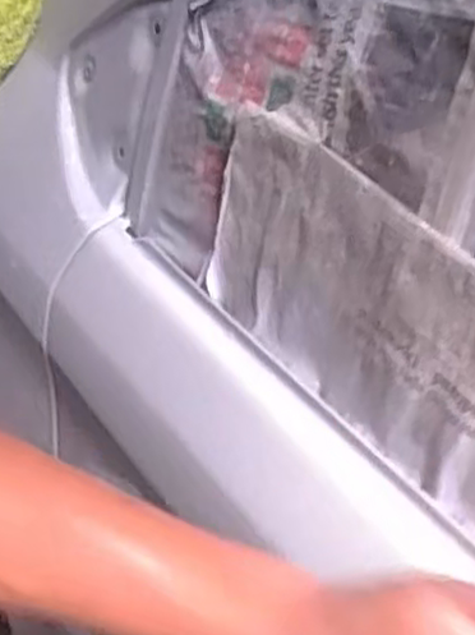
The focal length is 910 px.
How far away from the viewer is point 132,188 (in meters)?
0.678

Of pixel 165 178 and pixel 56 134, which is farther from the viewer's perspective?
pixel 56 134

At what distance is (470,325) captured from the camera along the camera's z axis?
0.423 m

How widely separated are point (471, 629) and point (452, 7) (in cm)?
28.3

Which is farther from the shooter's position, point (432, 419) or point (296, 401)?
point (296, 401)

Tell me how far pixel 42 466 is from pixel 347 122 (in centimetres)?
24.0

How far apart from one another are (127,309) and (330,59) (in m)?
0.251

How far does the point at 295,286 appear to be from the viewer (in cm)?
52.9

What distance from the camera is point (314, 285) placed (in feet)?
1.699

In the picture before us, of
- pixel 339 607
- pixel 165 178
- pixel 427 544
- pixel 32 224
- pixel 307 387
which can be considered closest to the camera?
pixel 339 607

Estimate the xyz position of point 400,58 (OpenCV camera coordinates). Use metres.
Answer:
(0.083, -0.131, 0.457)

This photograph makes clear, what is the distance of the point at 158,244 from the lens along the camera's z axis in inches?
25.55

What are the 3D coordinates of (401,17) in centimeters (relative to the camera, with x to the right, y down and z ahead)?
(8.3, -15.1, 45.5)

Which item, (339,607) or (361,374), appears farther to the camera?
(361,374)

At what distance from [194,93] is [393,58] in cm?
17.4

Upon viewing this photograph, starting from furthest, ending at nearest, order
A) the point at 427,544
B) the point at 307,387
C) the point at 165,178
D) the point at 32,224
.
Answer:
the point at 32,224
the point at 165,178
the point at 307,387
the point at 427,544

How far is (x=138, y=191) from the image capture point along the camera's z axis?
67.1 cm

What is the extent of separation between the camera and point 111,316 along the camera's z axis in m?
0.675

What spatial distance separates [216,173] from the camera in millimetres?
594

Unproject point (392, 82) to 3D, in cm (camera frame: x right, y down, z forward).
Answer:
(7.9, -12.0, 45.9)

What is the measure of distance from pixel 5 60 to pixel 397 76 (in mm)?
454

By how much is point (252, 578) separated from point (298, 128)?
24.8 centimetres

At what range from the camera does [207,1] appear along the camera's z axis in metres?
0.594
